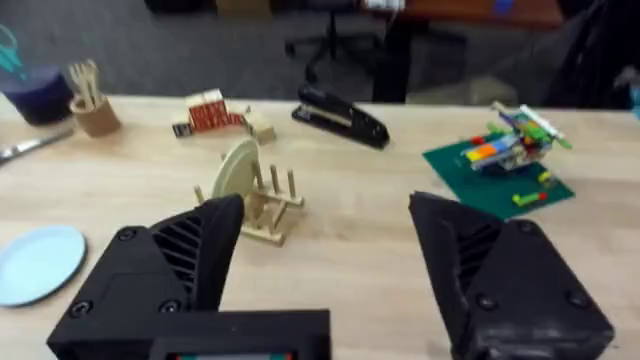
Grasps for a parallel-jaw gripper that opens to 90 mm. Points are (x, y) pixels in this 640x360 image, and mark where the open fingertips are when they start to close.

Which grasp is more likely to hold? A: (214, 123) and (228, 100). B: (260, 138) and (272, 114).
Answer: A

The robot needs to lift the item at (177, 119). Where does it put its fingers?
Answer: [[240, 130], [278, 134]]

